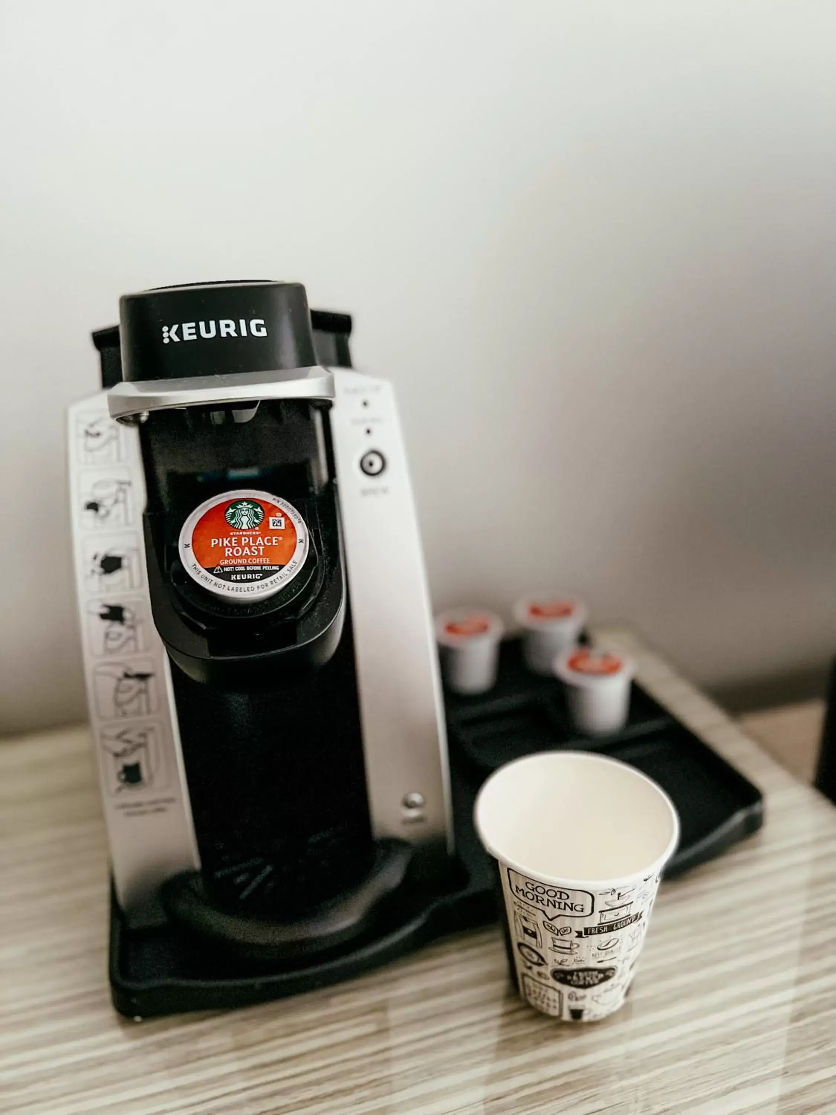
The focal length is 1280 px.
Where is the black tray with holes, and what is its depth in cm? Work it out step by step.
Pixel: (472, 875)
Opposite edges: (115, 1005), (694, 737)
Span in the image = √((694 − 115)² + (1005 − 737)²) = 638 px
True span ≈ 28.9 cm
Depth = focal length × true span ÷ span in the image = 1280 × 28.9 ÷ 638 = 58.0 cm
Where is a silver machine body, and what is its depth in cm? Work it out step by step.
Pixel: (145, 657)
Opposite edges: (163, 915), (243, 376)
Span in the image = √((243 − 163)² + (915 − 376)²) = 545 px
True span ≈ 22.6 cm
Depth = focal length × true span ÷ span in the image = 1280 × 22.6 ÷ 545 = 53.1 cm
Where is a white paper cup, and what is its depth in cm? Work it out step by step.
Pixel: (574, 874)
Opposite edges: (572, 752), (579, 1019)
Span in the image = √((579 − 572)² + (1019 − 752)²) = 267 px
True span ≈ 10.8 cm
Depth = focal length × true span ÷ span in the image = 1280 × 10.8 ÷ 267 = 51.8 cm
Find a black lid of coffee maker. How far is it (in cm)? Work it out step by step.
Pixel: (215, 329)
Opposite edges: (122, 336), (309, 325)
Span in the image = √((309 − 122)² + (336 − 325)²) = 187 px
True span ≈ 6.8 cm
Depth = focal length × true span ÷ span in the image = 1280 × 6.8 ÷ 187 = 46.5 cm
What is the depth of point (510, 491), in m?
0.750
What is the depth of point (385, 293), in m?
0.679
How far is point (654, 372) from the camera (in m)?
0.741
